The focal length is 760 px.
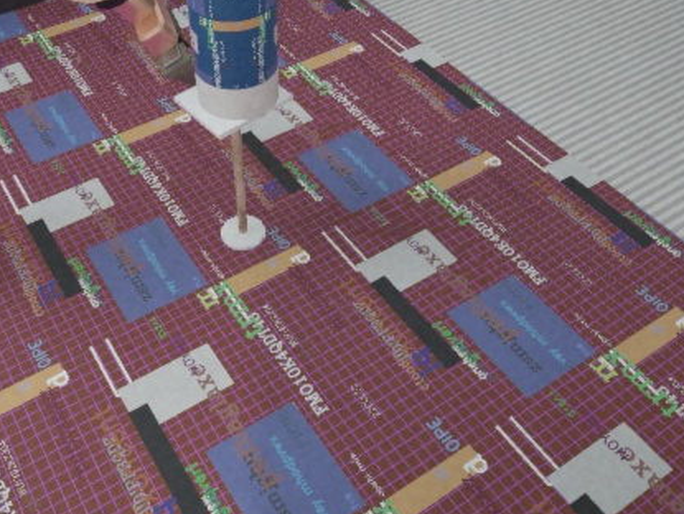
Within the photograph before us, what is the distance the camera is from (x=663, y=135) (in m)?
2.224

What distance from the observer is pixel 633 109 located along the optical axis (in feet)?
7.528

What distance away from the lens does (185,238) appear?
97.7cm

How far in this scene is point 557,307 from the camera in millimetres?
937

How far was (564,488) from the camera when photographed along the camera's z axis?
795mm

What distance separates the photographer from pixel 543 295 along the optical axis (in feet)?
3.108

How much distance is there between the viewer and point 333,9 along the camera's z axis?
1.330 metres

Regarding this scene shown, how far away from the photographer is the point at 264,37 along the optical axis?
72.2 centimetres

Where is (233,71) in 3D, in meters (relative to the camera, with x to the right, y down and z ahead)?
(-0.107, -0.183, 0.735)

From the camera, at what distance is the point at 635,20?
2.596 meters
